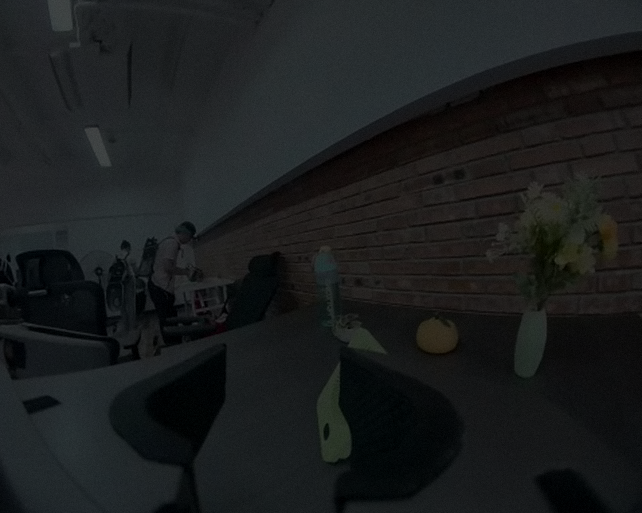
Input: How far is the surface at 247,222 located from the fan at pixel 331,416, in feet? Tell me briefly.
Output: Estimated: 5.5 ft.
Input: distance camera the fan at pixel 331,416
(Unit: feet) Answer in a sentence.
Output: It's about 0.8 ft away.
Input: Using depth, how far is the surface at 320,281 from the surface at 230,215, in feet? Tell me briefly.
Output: Just about 4.9 ft.
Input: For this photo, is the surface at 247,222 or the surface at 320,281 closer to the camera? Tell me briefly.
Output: The surface at 320,281, I think.
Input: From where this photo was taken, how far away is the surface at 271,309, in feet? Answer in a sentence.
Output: I'd estimate 5.2 ft.
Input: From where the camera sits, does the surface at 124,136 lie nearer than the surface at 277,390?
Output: No
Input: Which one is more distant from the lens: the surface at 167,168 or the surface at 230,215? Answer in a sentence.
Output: The surface at 167,168 is further away.
